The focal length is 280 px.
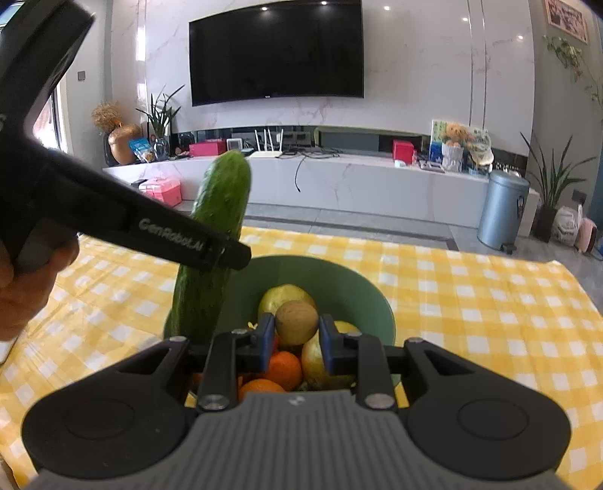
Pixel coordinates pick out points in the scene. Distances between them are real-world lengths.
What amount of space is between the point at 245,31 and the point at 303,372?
6.471 ft

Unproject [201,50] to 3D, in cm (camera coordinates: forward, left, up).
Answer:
(151.9, 68.1, 142.9)

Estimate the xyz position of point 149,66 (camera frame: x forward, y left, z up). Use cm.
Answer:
(173.0, 124.3, 157.0)

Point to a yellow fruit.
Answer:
(283, 298)

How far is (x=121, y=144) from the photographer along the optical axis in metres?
1.889

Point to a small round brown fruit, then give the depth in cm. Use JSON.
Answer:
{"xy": [296, 322], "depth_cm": 13.7}

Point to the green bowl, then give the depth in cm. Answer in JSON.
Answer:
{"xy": [362, 287], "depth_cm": 27.2}

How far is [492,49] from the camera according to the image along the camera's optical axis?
1.092 metres

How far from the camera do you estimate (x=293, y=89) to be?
1.548 meters

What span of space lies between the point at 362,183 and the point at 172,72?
1704mm

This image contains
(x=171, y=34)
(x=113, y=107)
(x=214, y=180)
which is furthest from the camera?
(x=113, y=107)

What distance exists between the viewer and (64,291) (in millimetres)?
371

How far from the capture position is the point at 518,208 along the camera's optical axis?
1.117 m

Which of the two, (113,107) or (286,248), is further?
(113,107)

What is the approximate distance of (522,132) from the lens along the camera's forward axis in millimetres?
1288

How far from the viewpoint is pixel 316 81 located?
1.485 meters

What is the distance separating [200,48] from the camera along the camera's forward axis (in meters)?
1.513

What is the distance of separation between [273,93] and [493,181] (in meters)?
1.412

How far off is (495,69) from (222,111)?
6.289 ft

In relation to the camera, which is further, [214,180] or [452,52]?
[452,52]

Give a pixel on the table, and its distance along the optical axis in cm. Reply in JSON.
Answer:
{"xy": [490, 302], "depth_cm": 34.1}
